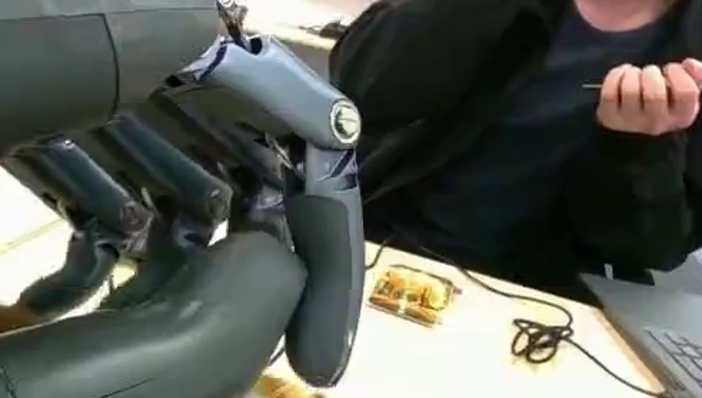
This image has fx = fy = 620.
- What's the range from the camera to the surface at column 582, row 46?
a: 41 inches
b: 28 inches
- b
- What is the depth value of the surface at column 622, row 52?
a: 58 inches
b: 121 inches
c: 28 inches
- c
- Distance, the surface at column 582, row 46 to the surface at column 388, row 301?
a: 46 inches
b: 17 inches
c: 28 inches
d: 75 inches
- b
- Is the distance from the camera to the surface at column 658, row 26 greater than the distance to the surface at column 694, row 394?
a: No
b: Yes
- b
- depth of the surface at column 624, row 5
a: 13 inches
b: 27 inches
- b
- what depth is the surface at column 625, row 10 at
a: 27 inches
b: 47 inches
c: 16 inches
- a
- Tell me the distance from the viewpoint to the surface at column 388, row 301.
a: 37 inches
b: 17 inches
- b
- Estimate how far the surface at column 658, row 26 lies from the surface at column 622, row 52 in the physical scene.
a: 1 inch
b: 2 inches
- b
